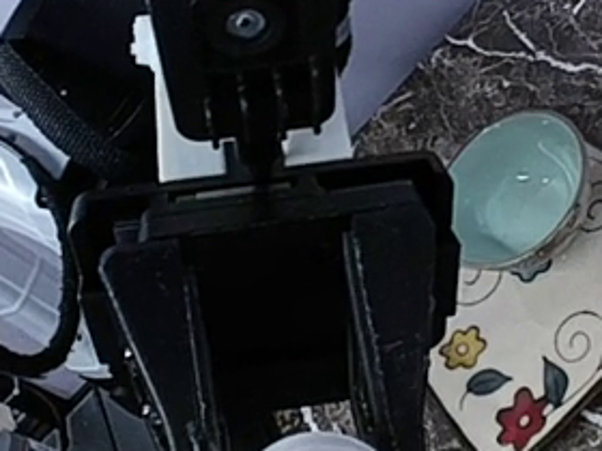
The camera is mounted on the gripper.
Is the spot at (102, 293) further away from the camera than the spot at (102, 372)? nope
Is it the spot at (491, 24) or the spot at (112, 61) that's farther from the camera? the spot at (491, 24)
Looking at this photo, what's the depth of the spot at (151, 121)? roughly 24.3 cm
